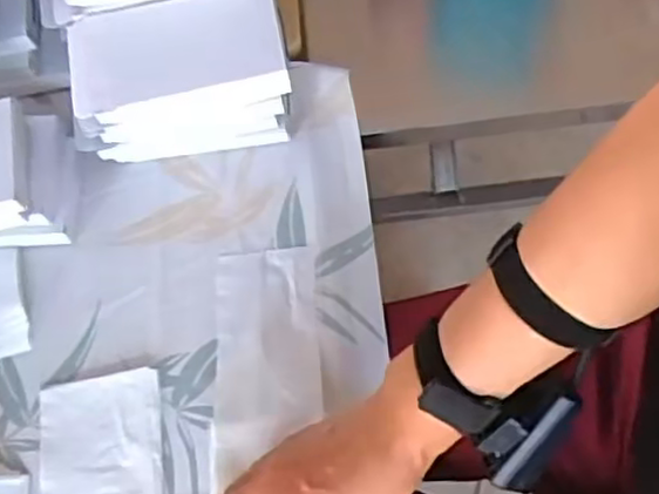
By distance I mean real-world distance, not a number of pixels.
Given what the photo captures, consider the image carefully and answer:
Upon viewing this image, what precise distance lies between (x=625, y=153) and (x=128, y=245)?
0.40 metres

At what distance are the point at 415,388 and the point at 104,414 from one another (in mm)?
242

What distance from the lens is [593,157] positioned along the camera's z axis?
0.37 metres

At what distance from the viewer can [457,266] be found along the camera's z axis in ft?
3.51

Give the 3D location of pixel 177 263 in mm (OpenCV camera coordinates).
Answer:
(-117, 12, 619)

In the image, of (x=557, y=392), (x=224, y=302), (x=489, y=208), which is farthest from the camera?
(x=489, y=208)

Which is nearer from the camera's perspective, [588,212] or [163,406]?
[588,212]

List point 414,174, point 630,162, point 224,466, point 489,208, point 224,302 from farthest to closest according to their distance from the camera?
point 414,174
point 489,208
point 224,302
point 224,466
point 630,162

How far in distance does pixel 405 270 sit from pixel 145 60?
529 mm

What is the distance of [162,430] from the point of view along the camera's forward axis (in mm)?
567

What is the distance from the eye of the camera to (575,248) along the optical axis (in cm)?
37.5

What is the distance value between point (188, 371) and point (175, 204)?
13.7 centimetres

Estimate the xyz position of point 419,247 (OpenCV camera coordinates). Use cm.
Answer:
(12.0, 0.0, 106.0)

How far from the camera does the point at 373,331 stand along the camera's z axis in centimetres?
58.2

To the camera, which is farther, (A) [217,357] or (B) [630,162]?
(A) [217,357]

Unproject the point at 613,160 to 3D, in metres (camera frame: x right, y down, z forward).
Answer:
(0.131, -0.040, 0.362)

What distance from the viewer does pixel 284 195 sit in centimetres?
62.7

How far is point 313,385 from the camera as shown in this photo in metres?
0.56

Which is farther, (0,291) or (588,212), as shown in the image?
(0,291)

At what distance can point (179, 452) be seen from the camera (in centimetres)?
56.2

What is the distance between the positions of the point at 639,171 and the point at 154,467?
0.38 m

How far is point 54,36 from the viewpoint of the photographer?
646 mm

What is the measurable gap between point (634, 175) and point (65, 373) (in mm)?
422
